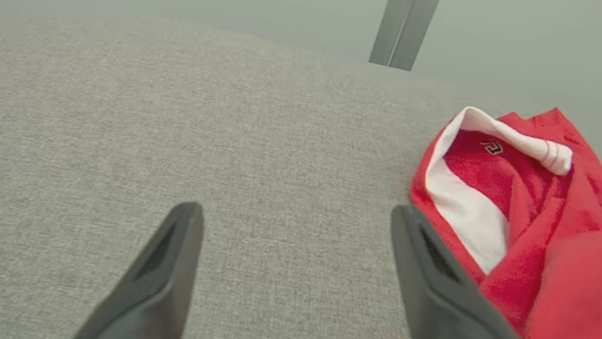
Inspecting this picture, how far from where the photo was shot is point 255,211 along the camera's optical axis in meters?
0.243

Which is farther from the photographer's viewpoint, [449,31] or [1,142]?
[449,31]

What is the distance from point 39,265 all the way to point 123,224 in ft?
0.132

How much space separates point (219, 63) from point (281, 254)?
0.680ft

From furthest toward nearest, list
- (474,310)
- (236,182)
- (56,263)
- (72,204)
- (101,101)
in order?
(101,101) > (236,182) > (72,204) > (56,263) > (474,310)

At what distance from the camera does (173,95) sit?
1.045 feet

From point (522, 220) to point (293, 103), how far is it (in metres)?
0.171

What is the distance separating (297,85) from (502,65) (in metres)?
0.530

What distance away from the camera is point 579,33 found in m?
0.739

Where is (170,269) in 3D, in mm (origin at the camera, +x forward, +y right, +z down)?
(83, -23, 18)

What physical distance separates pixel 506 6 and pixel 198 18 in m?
0.475

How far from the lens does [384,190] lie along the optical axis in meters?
0.279

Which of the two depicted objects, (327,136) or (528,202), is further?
(327,136)

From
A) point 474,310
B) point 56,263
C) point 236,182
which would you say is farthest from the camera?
point 236,182

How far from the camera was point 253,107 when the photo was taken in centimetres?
32.6

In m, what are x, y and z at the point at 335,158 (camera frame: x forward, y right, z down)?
(0.294, 0.022, -0.007)

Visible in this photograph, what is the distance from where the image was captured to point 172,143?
0.895 feet

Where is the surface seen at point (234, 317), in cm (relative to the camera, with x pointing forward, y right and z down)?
(19.2, -2.8, 6.2)

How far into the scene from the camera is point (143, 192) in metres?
0.237

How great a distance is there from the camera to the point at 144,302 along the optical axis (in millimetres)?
76

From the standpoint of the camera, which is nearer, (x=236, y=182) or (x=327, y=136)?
(x=236, y=182)

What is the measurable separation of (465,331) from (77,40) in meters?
0.380

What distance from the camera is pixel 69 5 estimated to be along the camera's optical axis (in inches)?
29.82
